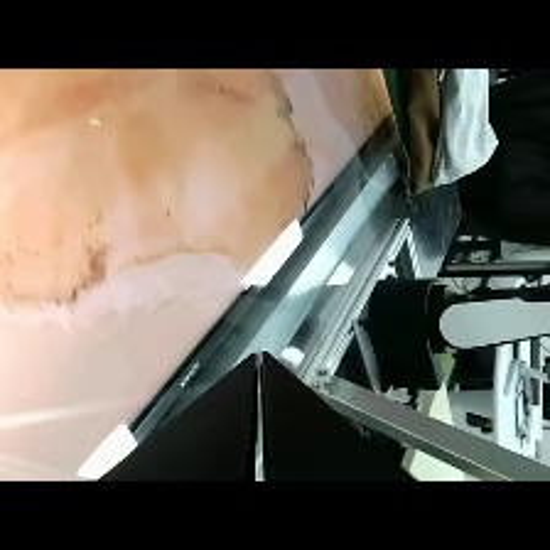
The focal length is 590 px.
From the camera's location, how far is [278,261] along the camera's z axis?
614 mm

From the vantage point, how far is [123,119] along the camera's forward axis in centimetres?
42.5

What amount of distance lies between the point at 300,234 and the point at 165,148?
0.752 feet

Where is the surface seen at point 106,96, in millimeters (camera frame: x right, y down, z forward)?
(-104, -131, 410)

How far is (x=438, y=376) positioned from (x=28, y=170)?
54.5cm

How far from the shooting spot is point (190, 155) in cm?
49.0

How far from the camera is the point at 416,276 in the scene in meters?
0.915

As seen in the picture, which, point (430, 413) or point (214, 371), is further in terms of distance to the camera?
point (430, 413)

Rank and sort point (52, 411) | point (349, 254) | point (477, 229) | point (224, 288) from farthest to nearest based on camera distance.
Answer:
point (477, 229) > point (349, 254) > point (224, 288) > point (52, 411)

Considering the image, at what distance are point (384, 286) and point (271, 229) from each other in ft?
0.685

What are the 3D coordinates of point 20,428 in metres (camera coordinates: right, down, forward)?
(-0.142, 0.087, 0.357)

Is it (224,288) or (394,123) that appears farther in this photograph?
(394,123)

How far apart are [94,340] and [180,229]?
12.3cm

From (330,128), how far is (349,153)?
6.3 centimetres

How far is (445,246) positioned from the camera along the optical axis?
1.102 meters

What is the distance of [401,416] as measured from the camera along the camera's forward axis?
21.14 inches

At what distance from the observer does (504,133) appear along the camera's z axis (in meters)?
1.480

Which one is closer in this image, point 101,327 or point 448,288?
point 101,327

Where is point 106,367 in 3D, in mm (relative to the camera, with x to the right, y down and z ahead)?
(-105, 58, 414)

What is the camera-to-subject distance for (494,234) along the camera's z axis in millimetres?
1627

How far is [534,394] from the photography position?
6.430 ft

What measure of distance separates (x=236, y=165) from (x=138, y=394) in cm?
23.1

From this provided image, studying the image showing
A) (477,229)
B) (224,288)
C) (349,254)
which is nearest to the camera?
(224,288)
